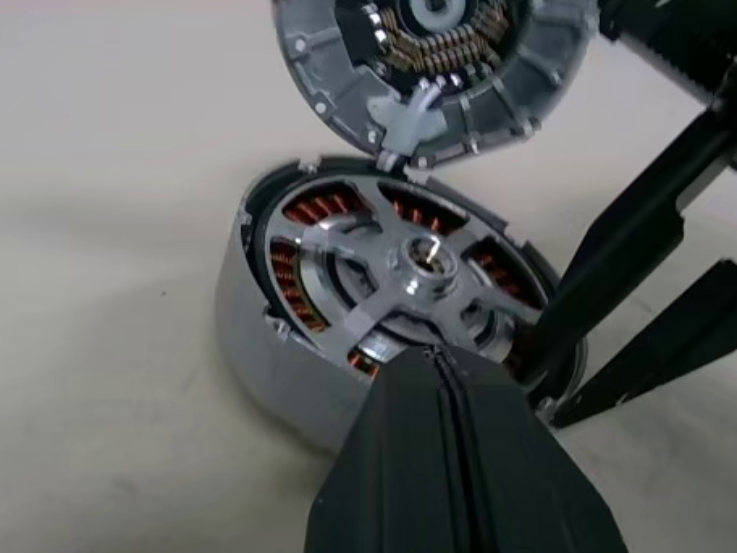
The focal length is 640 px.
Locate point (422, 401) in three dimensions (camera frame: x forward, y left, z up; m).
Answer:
(0.074, -0.006, -0.015)

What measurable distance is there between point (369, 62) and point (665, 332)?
0.093m

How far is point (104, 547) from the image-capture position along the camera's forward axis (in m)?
0.125

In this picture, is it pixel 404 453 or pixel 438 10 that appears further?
pixel 438 10

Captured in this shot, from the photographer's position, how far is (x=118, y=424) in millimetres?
151

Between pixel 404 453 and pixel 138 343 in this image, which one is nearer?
pixel 404 453

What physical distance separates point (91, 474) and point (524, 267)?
0.398ft

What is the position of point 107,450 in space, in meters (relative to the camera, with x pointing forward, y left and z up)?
(0.145, 0.060, -0.040)

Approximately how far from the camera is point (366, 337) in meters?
0.145

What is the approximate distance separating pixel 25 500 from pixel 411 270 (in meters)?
0.099

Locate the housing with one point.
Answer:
[267,363]

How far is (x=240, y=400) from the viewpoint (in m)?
0.161

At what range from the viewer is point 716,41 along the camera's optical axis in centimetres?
14.0

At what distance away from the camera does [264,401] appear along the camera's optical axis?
14.6cm

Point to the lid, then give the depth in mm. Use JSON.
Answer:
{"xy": [430, 20], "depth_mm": 147}

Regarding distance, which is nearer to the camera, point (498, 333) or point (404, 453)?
point (404, 453)

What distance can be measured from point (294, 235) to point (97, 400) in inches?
2.51

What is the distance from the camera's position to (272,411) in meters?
0.146

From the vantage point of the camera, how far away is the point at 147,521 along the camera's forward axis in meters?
0.131
